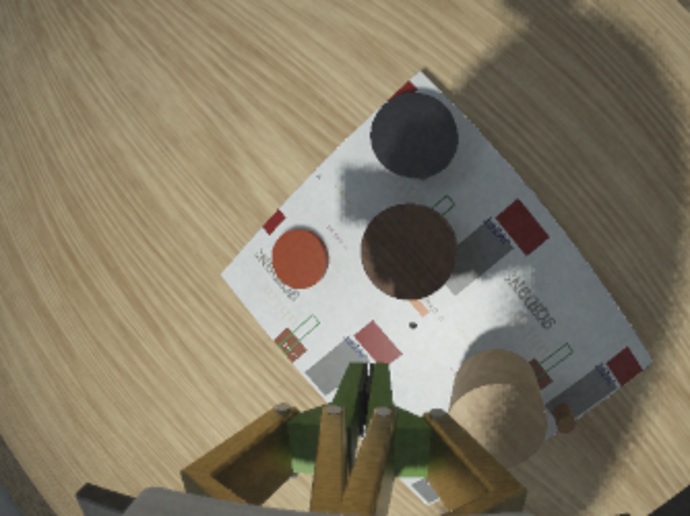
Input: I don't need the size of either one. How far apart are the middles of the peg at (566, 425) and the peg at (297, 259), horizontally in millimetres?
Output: 181
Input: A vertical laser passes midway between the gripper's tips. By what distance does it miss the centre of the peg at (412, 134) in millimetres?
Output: 104
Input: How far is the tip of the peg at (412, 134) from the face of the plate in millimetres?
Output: 15
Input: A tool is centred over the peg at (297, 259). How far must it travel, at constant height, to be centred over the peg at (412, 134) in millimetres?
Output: 96
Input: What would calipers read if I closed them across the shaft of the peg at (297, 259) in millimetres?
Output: 35
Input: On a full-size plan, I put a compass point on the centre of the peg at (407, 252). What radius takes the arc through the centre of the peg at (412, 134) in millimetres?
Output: 60
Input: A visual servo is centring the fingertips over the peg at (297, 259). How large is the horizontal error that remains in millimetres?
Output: 73
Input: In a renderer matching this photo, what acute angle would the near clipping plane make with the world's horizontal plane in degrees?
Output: 21
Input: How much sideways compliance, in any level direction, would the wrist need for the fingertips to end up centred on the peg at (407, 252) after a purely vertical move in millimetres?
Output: 43
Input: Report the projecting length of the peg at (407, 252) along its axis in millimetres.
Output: 15
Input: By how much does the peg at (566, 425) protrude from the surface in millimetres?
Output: 16
